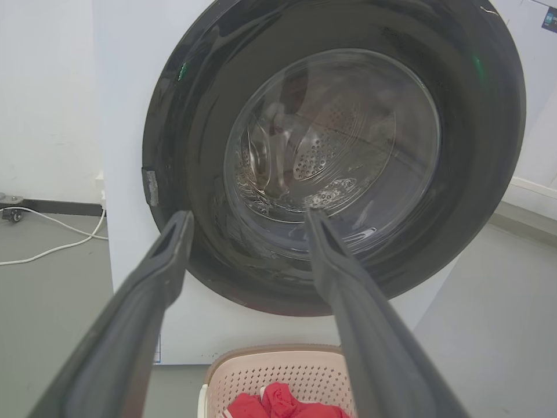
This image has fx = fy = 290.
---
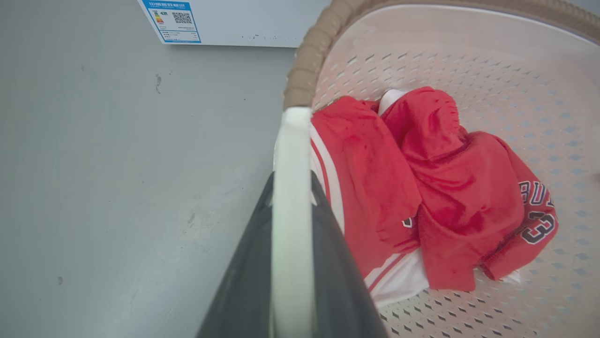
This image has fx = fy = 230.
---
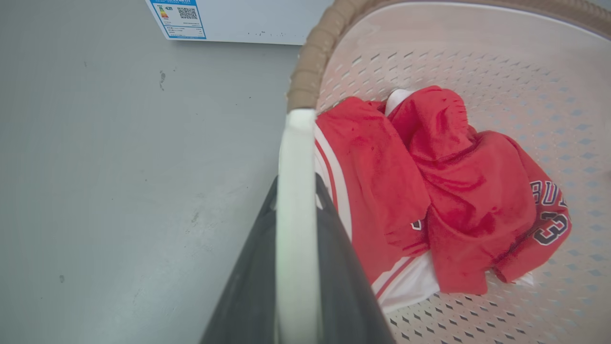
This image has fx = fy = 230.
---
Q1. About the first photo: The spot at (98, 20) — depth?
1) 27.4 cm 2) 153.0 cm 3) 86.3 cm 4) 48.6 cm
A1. 1) 27.4 cm

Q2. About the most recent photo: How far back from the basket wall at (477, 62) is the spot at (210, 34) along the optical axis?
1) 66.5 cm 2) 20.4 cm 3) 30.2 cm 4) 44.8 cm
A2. 2) 20.4 cm

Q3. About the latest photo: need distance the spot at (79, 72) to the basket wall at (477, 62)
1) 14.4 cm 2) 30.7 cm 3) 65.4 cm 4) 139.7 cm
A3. 3) 65.4 cm

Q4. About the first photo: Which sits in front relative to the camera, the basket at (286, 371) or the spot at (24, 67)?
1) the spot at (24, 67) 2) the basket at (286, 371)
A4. 2) the basket at (286, 371)

